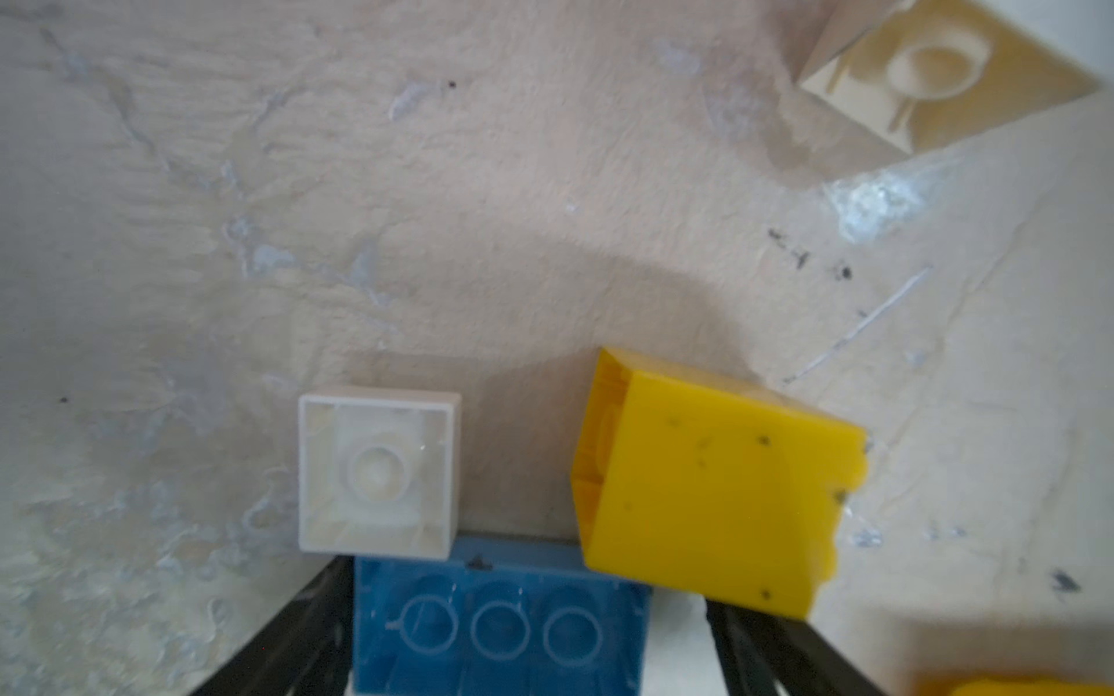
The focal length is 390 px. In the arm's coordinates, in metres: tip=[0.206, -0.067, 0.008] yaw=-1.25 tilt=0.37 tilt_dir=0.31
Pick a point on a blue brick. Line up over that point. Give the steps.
Blue brick: at (501, 620)
Going straight down, the gripper lands at: (531, 560)
Error right in the image ≈ -0.006 m
Error up in the image ≈ -0.006 m
Image right, in the arm's axes = (cos(yaw), sin(yaw)) = (cos(-1.25), sin(-1.25)) = (0.315, -0.949)
Image up, in the arm's axes = (-sin(yaw), cos(yaw)) = (0.949, 0.315)
Move = error right × image right + error up × image up = -0.006 × (0.315, -0.949) + (-0.006) × (0.949, 0.315) = (-0.008, 0.004) m
Target = tip + move = (0.206, -0.067) + (-0.008, 0.004) = (0.198, -0.063) m
Distance to move = √((-0.008)² + 0.004²) = 0.009 m
Lined up already (within 0.02 m)? 0.009 < 0.02, so yes
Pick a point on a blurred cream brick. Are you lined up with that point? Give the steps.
Blurred cream brick: at (941, 73)
Going straight down, the gripper lands at: (531, 560)
Error right in the image ≈ 0.075 m
Error up in the image ≈ 0.097 m
Image right, in the arm's axes = (cos(yaw), sin(yaw)) = (cos(-1.25), sin(-1.25)) = (0.315, -0.949)
Image up, in the arm's axes = (-sin(yaw), cos(yaw)) = (0.949, 0.315)
Move = error right × image right + error up × image up = 0.075 × (0.315, -0.949) + 0.097 × (0.949, 0.315) = (0.116, -0.041) m
Target = tip + move = (0.206, -0.067) + (0.116, -0.041) = (0.322, -0.108) m
Distance to move = √(0.116² + (-0.041)²) = 0.123 m
Lined up (within 0.02 m)? 0.123 ≥ 0.02, so no
